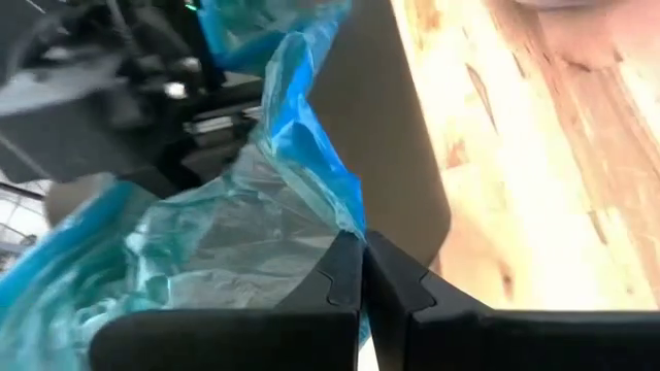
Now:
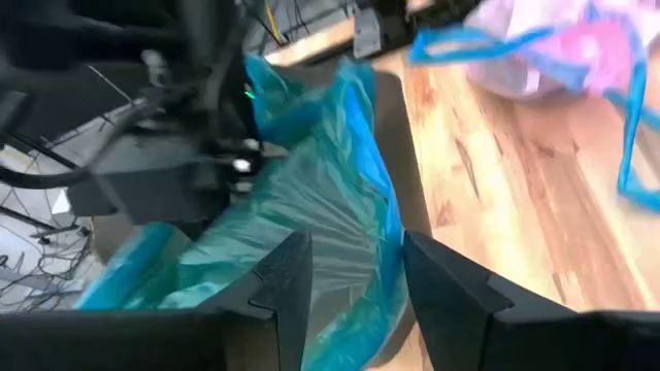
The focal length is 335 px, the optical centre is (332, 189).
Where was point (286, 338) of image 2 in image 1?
on the gripper
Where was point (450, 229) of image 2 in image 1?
[463, 169]
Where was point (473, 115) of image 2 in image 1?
[487, 34]
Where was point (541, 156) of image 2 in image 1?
[573, 72]
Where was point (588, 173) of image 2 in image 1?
[634, 87]
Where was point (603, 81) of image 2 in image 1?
out of view
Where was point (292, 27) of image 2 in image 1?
out of view
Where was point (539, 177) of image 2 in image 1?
[571, 99]
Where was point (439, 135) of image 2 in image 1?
[448, 62]
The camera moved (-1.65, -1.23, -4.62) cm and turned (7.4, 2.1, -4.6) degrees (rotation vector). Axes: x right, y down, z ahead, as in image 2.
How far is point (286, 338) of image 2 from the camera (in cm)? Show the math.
Same point in image 1: it moves with the camera, so can't triangulate
Estimated depth ≈ 6.9 cm
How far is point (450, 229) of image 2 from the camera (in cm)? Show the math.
Same point in image 1: (463, 169)
Lens distortion: small
With the camera's turn undone = (463, 169) rotated by (-7.4, -2.1, 4.6) degrees = (449, 222)
Disparity in y = 222 - 229 = -7 px, too small to triangulate
Estimated depth ≈ 37.4 cm
